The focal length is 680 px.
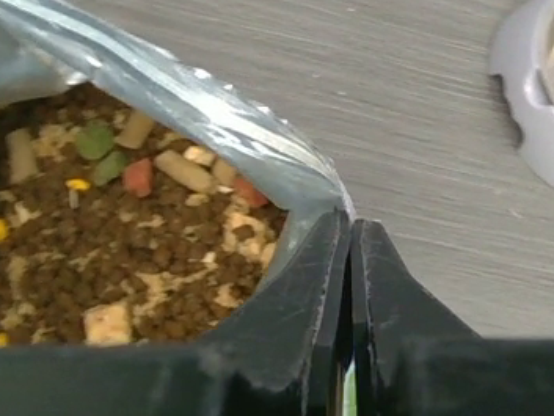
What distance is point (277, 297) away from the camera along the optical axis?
3.90 inches

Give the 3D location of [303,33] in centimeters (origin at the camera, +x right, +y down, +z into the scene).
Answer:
(2.0, -12.2, 46.9)

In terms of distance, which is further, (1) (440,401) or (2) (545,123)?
(2) (545,123)

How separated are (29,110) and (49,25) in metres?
0.156

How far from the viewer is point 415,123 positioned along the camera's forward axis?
45.8 centimetres

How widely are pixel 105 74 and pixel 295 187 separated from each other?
2.15 inches

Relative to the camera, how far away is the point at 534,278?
1.439 feet

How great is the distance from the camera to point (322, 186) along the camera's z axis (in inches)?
5.58

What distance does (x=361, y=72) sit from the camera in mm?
464

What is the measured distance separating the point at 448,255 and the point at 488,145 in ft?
0.273

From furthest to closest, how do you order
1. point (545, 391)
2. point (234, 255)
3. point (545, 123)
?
1. point (545, 123)
2. point (234, 255)
3. point (545, 391)

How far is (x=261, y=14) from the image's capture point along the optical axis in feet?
1.545

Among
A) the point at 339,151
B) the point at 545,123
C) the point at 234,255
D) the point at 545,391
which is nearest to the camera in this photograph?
the point at 545,391

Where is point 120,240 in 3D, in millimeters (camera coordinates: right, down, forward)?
(-66, 14, 304)

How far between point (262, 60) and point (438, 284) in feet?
0.628

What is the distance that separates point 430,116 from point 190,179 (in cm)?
21.7

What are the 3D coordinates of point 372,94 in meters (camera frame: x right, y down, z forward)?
(0.067, -0.078, 0.462)

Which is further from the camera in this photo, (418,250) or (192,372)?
(418,250)

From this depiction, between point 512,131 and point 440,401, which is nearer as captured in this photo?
point 440,401

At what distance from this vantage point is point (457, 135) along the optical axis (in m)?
0.457

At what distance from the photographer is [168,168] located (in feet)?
1.005

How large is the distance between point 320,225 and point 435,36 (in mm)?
374

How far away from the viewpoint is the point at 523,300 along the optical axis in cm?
43.5
